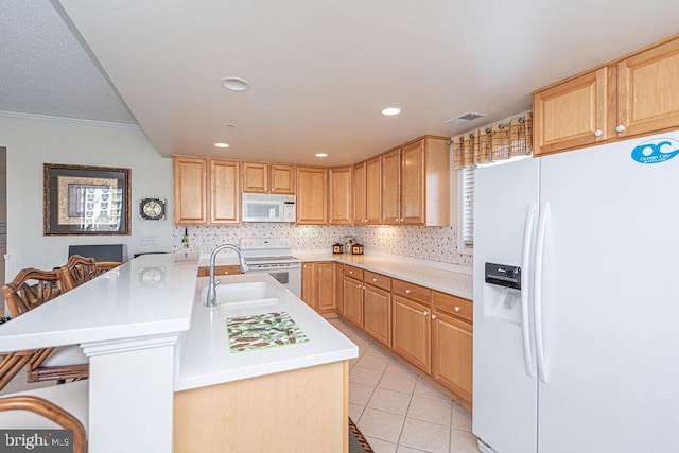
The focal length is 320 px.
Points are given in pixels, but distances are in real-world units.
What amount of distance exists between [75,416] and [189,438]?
1.11 feet

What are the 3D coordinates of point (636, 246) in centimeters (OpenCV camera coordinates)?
(121, 8, 129)

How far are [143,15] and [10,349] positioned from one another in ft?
4.19

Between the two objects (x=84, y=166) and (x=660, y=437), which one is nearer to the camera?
(x=660, y=437)

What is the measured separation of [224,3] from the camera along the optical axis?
1227 mm

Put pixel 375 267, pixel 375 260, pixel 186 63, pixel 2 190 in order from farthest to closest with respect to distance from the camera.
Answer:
pixel 2 190 > pixel 375 260 > pixel 375 267 > pixel 186 63

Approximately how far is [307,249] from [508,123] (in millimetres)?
3272

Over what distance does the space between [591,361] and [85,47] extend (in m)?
2.81

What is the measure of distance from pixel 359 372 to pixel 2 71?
3832 millimetres

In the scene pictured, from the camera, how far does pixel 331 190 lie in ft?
15.5

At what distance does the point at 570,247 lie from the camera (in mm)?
1498

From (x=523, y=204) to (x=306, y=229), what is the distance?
355 cm

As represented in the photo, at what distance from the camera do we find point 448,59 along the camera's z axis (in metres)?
1.64

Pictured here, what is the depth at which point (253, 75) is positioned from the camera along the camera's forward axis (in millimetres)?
1823

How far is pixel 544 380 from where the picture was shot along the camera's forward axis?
156 centimetres

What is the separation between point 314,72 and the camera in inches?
70.0

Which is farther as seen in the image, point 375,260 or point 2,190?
point 2,190

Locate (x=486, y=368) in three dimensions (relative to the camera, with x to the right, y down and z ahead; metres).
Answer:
(0.88, 0.85, 1.89)

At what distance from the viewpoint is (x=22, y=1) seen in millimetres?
1700

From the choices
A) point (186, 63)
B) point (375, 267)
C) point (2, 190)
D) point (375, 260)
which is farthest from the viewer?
point (2, 190)

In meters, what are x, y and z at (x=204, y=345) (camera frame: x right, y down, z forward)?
(-0.55, 0.49, 1.29)

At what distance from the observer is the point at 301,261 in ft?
14.1

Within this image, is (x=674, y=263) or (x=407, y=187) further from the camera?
(x=407, y=187)
